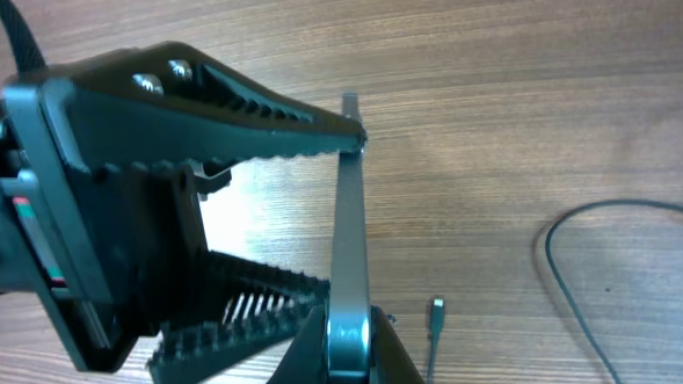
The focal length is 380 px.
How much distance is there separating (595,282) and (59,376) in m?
0.568

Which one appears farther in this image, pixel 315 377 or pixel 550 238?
pixel 550 238

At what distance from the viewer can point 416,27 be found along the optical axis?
0.423m

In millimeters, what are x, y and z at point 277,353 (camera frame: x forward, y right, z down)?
(385, -65, 164)

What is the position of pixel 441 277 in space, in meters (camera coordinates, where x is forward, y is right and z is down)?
(0.368, 0.098, 0.084)

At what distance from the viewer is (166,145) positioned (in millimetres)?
102

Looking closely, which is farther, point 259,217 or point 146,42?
point 146,42

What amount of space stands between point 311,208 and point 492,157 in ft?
0.640

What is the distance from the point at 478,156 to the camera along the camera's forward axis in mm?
383

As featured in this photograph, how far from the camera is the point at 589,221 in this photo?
353 millimetres

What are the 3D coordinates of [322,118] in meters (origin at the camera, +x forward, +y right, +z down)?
(0.125, -0.006, -0.024)

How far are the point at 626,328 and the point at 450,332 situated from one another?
15.4 cm

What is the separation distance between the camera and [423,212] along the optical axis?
0.383m

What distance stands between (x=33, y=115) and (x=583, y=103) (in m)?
0.432

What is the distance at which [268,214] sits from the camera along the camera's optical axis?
414 millimetres

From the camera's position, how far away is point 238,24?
0.468 meters

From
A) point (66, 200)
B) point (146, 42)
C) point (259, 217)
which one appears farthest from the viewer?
point (146, 42)

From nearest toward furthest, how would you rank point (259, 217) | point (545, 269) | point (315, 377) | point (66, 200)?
point (315, 377)
point (66, 200)
point (545, 269)
point (259, 217)

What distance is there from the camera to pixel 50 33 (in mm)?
525

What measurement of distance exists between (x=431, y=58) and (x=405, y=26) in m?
0.052

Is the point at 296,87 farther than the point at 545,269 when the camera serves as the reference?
Yes

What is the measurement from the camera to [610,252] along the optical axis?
345 millimetres

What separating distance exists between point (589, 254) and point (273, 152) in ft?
1.157
